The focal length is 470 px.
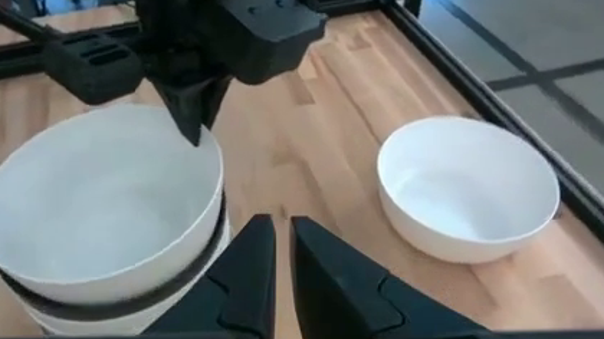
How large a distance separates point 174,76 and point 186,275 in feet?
0.403

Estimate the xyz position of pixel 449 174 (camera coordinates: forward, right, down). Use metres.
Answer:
(0.531, 0.158, 0.005)

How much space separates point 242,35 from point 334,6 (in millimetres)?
582

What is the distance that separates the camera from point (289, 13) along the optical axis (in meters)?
0.248

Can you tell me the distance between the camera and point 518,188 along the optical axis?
48.7cm

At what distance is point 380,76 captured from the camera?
2.185ft

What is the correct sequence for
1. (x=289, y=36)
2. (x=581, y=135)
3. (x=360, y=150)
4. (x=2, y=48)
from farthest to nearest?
1. (x=581, y=135)
2. (x=2, y=48)
3. (x=360, y=150)
4. (x=289, y=36)

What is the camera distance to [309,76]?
0.666 metres

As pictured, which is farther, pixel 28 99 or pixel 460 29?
pixel 460 29

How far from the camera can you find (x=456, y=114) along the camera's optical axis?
0.612 meters

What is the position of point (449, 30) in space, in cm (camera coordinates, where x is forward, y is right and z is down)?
(242.6, 73.1, -69.7)

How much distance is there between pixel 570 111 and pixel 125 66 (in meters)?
2.111

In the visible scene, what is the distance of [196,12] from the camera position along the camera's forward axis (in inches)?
9.99

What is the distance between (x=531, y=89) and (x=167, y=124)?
2.067m

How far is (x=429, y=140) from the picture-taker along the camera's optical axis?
518 millimetres

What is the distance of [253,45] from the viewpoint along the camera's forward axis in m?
0.235

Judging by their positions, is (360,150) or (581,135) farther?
(581,135)
